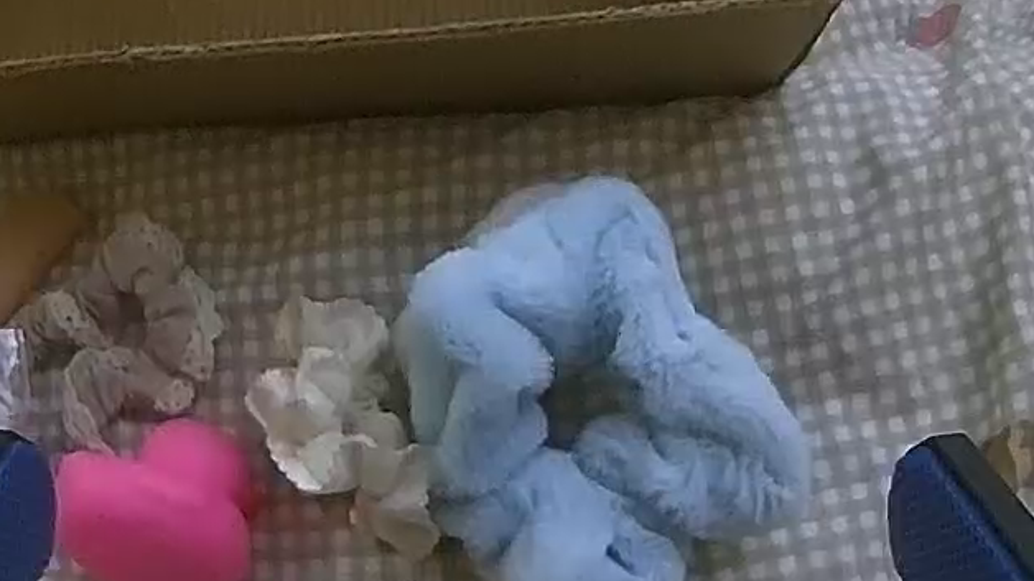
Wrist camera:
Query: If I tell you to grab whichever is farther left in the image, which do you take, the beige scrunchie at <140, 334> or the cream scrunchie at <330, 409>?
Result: the beige scrunchie
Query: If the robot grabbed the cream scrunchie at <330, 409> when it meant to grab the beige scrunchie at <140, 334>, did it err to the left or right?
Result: right
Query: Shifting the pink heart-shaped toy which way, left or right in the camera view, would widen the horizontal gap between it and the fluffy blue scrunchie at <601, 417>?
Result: left
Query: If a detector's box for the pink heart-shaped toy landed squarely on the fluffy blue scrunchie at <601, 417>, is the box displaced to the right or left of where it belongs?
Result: right
